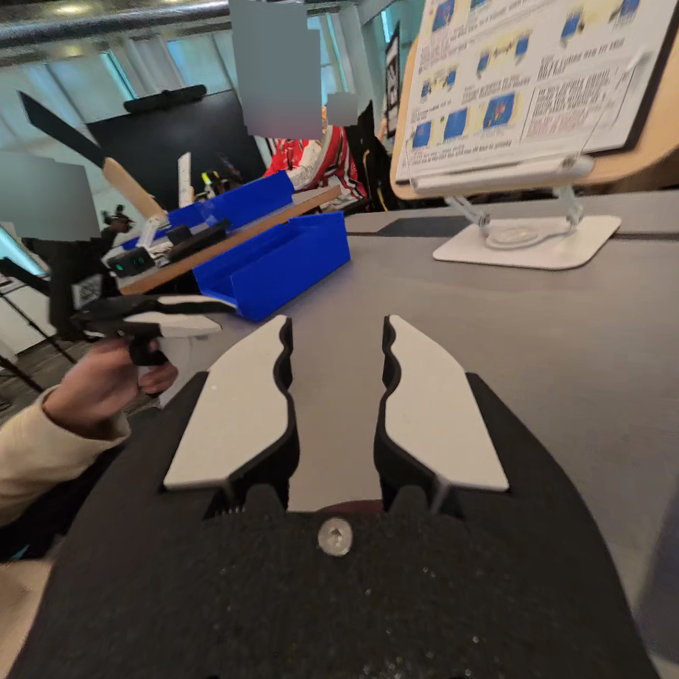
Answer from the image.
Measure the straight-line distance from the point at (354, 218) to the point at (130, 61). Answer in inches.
199.2 inches
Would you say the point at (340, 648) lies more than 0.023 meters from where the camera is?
yes
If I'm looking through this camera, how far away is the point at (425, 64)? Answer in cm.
41.1 centimeters
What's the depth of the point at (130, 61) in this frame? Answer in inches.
146.1 inches
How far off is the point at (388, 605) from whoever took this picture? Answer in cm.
4.2 centimeters
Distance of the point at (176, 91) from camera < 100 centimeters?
no
